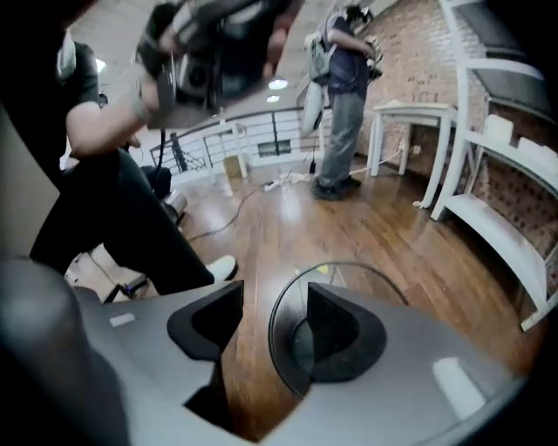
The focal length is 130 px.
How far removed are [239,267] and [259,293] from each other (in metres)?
0.165

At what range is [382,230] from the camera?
61.4cm

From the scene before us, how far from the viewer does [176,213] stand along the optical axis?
961 millimetres

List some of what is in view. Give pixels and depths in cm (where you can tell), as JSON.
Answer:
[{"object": "white table", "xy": [410, 117]}, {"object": "wastebasket", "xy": [284, 342], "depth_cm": 31.1}]

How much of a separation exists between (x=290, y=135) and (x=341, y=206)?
6.565 ft

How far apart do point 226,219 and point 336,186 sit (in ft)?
2.808

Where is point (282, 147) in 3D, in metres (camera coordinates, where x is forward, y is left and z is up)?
(2.315, -0.077, 1.368)

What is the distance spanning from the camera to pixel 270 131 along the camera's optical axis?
2.128m

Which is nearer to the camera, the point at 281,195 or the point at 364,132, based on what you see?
the point at 281,195

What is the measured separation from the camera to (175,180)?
96.75 inches

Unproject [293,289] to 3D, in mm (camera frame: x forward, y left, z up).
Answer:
(460, -54, -262)

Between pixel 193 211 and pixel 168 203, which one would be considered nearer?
pixel 168 203

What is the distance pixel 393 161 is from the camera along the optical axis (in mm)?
1334

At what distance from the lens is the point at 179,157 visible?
220.4cm

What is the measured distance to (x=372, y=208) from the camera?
2.558 feet

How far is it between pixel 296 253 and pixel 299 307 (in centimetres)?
24.6

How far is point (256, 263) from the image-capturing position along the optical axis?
1.914 feet

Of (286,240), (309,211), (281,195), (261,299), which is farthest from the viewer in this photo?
(281,195)
